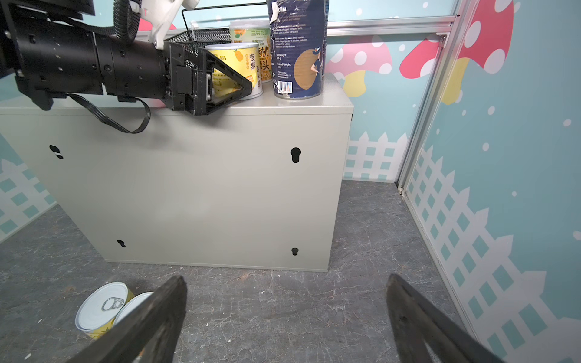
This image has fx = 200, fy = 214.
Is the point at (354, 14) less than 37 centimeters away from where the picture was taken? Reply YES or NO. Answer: NO
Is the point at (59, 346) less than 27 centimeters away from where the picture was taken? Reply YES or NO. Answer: NO
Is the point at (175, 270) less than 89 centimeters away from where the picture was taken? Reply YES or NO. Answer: YES
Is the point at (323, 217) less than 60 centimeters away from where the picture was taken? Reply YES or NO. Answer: YES
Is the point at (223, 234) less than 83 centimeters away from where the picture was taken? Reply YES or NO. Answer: YES
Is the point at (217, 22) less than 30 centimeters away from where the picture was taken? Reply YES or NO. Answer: NO
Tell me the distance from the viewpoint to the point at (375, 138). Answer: 67.0 centimeters
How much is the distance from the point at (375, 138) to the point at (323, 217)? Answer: 42.4 centimeters
